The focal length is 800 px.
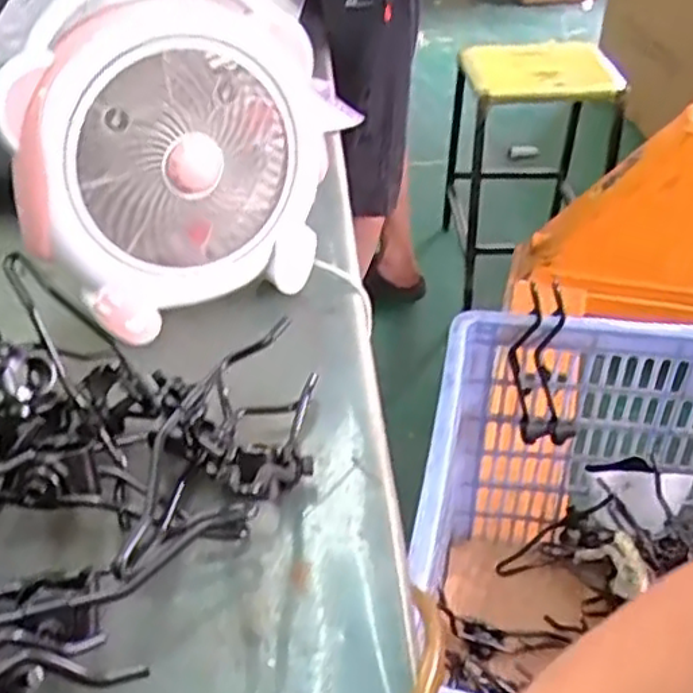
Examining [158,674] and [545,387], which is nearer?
[158,674]

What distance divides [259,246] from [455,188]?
4.856ft

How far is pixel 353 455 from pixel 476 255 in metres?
1.319

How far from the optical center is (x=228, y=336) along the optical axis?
699 mm

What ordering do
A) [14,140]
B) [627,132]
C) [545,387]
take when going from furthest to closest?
[627,132]
[545,387]
[14,140]

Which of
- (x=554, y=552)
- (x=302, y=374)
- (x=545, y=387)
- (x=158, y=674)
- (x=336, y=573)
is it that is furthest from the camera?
(x=554, y=552)

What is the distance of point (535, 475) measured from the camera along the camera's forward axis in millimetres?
1063

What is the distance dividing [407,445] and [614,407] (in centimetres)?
71.7

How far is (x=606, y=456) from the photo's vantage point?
1.018m

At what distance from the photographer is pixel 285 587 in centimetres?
49.7

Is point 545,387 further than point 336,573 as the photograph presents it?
Yes

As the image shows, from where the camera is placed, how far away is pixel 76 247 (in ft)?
1.996

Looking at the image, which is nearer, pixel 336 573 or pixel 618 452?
pixel 336 573

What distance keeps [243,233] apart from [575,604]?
66.7cm

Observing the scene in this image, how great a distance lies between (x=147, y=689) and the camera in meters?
0.448

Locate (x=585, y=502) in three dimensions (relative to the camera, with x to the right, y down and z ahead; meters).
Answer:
(0.317, 0.206, 1.057)

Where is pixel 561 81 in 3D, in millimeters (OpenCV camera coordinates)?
(428, -528, 1582)

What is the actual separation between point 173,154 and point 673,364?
0.612m

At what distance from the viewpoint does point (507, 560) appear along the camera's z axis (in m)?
1.110

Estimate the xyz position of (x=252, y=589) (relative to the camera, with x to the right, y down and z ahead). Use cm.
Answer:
(-5.8, 15.0, 49.6)

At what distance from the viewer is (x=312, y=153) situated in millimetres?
710

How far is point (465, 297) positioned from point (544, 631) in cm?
104.8

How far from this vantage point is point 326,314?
2.290 feet
